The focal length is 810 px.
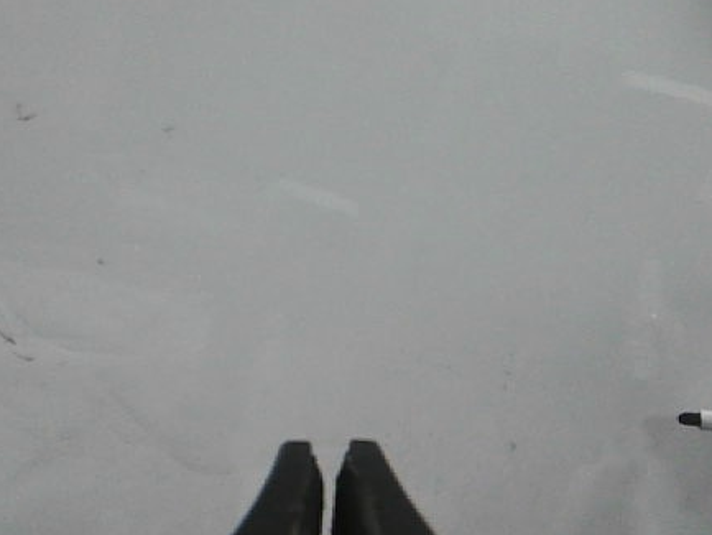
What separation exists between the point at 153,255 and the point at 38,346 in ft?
0.111

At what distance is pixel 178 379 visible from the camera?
0.681 ft

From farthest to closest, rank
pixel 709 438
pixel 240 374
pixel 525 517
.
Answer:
pixel 709 438 → pixel 525 517 → pixel 240 374

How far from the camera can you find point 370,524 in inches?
3.50

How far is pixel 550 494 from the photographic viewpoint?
27.9cm

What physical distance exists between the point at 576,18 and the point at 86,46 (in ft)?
0.452

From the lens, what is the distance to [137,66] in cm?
18.5

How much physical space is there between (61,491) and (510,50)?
16.6 cm

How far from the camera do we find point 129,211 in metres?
0.192

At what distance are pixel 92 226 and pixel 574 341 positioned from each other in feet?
0.511

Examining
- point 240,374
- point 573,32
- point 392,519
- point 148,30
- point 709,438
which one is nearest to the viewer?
point 392,519

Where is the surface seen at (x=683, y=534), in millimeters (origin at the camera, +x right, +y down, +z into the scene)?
(127, 103, 321)

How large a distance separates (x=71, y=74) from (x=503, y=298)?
0.138m

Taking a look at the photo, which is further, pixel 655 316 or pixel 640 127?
pixel 655 316

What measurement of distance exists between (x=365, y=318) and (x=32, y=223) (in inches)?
3.61

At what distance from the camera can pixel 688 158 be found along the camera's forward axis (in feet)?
0.878

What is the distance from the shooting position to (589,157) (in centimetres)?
24.9

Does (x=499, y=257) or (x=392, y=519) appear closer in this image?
(x=392, y=519)

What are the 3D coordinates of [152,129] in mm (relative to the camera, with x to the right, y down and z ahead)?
(-48, -32, 189)

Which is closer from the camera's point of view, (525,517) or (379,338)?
(379,338)

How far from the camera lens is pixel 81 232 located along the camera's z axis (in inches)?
7.40

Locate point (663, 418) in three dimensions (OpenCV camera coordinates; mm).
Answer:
(109, 54, 294)

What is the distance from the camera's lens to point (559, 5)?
23.4 cm
